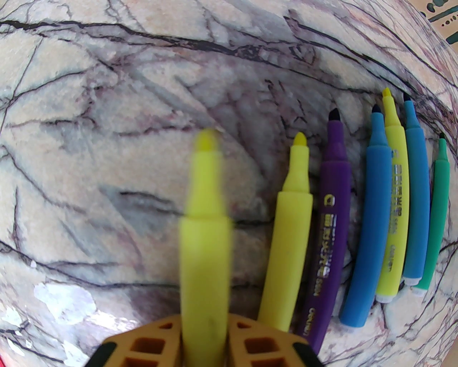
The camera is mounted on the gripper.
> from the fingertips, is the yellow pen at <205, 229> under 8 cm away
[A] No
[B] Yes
[B] Yes
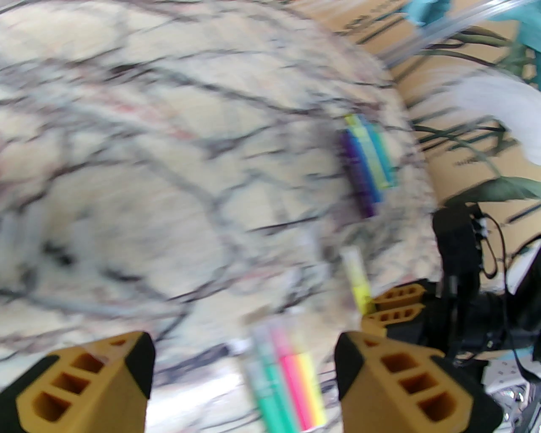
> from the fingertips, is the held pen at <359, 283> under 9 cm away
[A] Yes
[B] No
[B] No
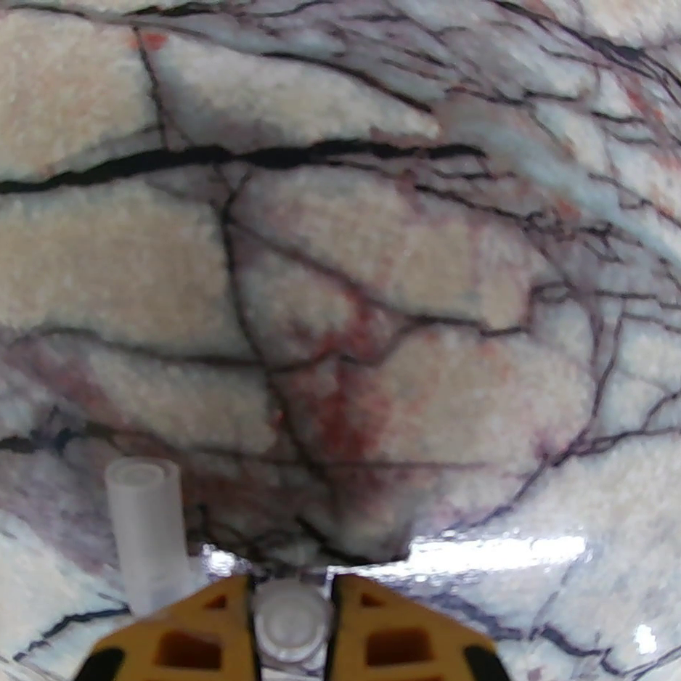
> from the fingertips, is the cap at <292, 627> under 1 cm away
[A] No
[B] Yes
[A] No
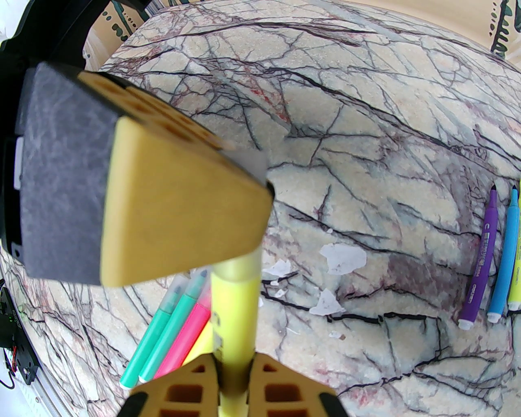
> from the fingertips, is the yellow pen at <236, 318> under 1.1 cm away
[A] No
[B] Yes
[A] No
